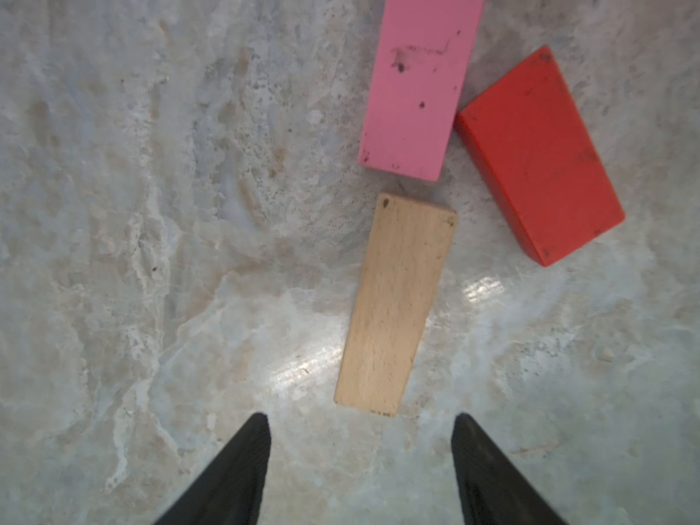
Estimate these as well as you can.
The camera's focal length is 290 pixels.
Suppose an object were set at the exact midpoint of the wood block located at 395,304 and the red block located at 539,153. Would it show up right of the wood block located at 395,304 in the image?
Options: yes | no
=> yes
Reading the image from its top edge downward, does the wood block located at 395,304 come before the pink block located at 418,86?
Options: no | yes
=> no
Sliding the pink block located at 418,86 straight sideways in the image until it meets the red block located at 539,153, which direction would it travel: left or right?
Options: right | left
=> right
